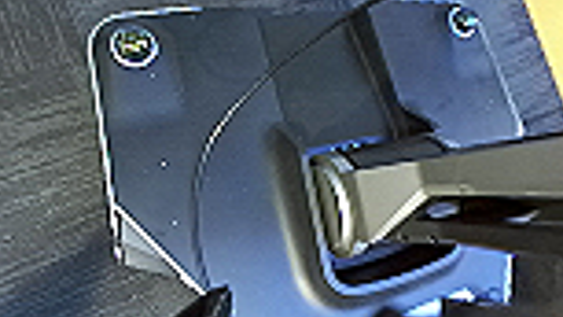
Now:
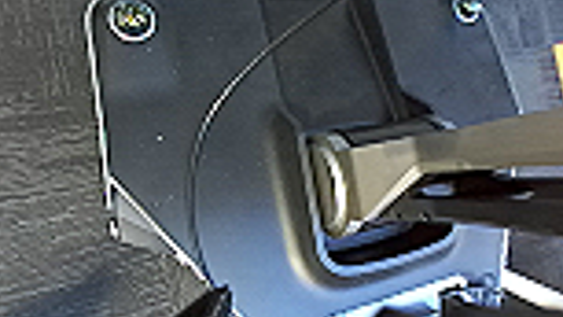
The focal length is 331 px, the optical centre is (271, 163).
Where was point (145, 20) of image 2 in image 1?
[146, 45]
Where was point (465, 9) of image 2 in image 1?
[461, 24]
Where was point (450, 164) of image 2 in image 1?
[455, 188]
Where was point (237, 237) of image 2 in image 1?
[243, 260]
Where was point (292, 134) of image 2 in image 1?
[296, 156]
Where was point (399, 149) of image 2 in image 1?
[403, 172]
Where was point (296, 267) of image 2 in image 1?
[301, 286]
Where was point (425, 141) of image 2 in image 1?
[429, 166]
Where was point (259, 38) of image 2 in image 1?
[260, 60]
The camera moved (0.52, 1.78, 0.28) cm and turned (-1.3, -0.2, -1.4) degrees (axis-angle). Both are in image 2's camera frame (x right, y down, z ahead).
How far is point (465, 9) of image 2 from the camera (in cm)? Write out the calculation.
Match in image 1: (461, 24)
Lens distortion: small
With the camera's turn undone = (461, 24) rotated by (1.3, 0.2, 1.4) degrees = (468, 20)
Disparity in y = 20 - 9 = 11 px
Pixels from centre = 20 - 163 = -143 px
Depth = (focal length * move down - pixels from centre * move ahead) / disparity = (331 * 1.78 - (-143) * 0.28) / 11 = (589.18 - (-40.04)) / 11 = 629.22 / 11 = 57.2 cm
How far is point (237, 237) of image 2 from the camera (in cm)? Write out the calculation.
Match in image 1: (243, 260)
Lens distortion: small
With the camera's turn undone = (243, 260) rotated by (1.3, 0.2, 1.4) degrees = (242, 251)
Disparity in y = 251 - 237 = 14 px
Pixels from centre = 251 - 163 = 88 px
Depth = (focal length * move down - pixels from centre * move ahead) / disparity = (331 * 1.78 - 88 * 0.28) / 14 = (589.18 - 24.64) / 14 = 564.54 / 14 = 40.3 cm
